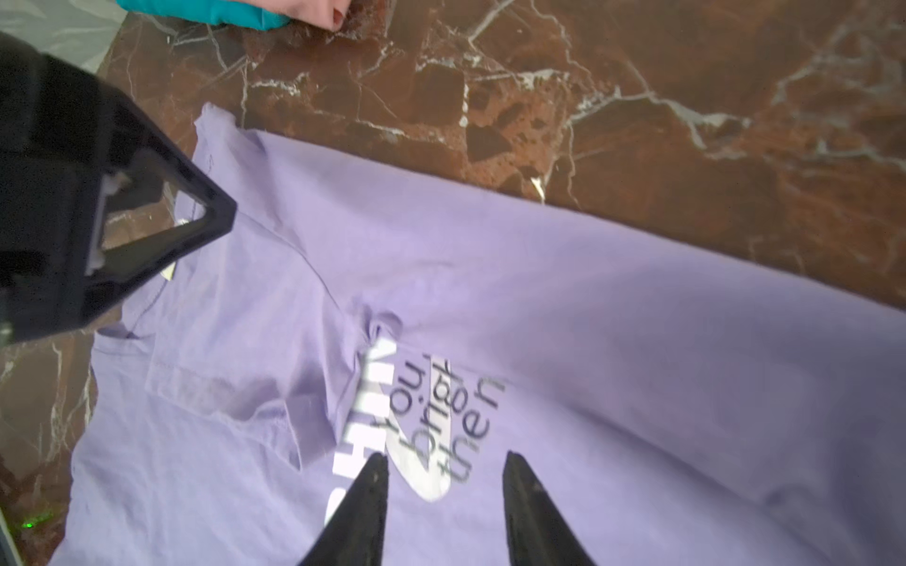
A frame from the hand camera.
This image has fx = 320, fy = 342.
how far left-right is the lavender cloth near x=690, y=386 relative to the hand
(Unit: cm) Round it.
From here, 11 centimeters right.
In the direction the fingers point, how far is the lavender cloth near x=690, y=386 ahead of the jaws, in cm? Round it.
Approximately 4 centimeters.
